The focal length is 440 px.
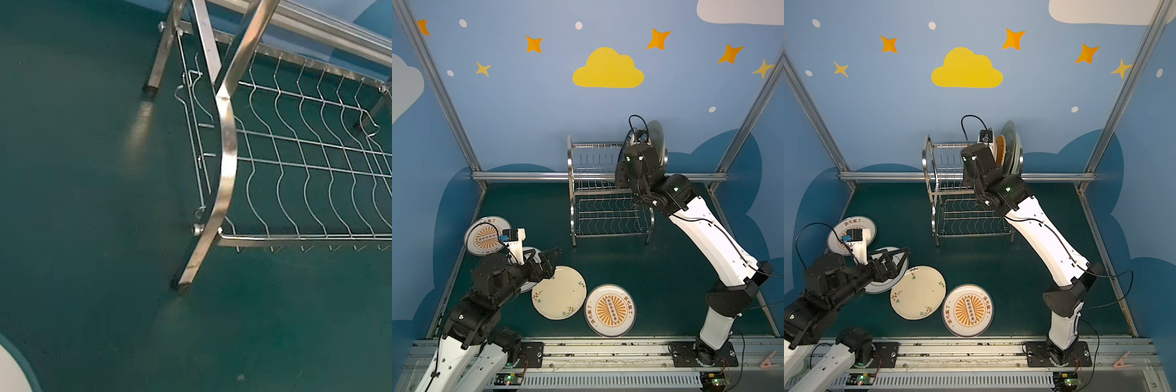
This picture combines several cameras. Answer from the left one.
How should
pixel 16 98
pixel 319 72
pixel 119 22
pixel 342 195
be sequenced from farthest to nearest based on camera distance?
pixel 319 72 → pixel 119 22 → pixel 342 195 → pixel 16 98

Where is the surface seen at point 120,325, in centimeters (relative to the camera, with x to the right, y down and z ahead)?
(-5.3, 9.5, 37.7)

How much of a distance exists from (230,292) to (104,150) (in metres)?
0.175

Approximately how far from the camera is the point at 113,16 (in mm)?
577

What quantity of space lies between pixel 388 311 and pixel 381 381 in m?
0.077

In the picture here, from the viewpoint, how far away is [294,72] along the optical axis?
643 mm

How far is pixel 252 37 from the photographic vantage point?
28.2 cm

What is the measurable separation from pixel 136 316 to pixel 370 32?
512 millimetres

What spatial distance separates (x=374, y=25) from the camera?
66.2 cm

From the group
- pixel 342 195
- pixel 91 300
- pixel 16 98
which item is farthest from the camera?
pixel 342 195

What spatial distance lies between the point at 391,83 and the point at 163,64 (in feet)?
0.993

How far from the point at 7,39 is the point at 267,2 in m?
0.319

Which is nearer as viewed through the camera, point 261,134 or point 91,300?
point 91,300

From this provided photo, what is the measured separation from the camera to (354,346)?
1.374 feet

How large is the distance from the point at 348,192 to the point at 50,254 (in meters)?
0.338

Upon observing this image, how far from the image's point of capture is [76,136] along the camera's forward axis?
463 millimetres

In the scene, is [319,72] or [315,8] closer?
[315,8]

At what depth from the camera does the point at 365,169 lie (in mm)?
575

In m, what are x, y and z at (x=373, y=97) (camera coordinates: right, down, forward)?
(0.292, -0.152, 0.683)

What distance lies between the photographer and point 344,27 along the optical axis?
61.2 cm

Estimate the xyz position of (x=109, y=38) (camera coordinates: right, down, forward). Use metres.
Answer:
(-0.088, -0.165, 0.552)

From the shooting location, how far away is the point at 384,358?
0.421m

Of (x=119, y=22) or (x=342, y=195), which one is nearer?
(x=342, y=195)
